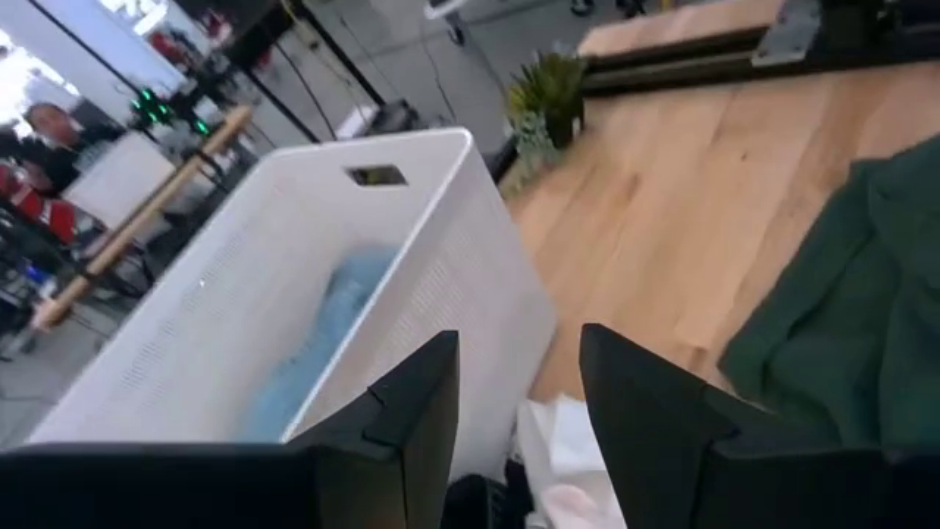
which way to nudge the arm for the dark green crinkled cloth garment near 833,350, left or right right
Determine if the end effector, advanced 300 millimeters along its pointing direction, would still be short of the dark green crinkled cloth garment near 833,350. no
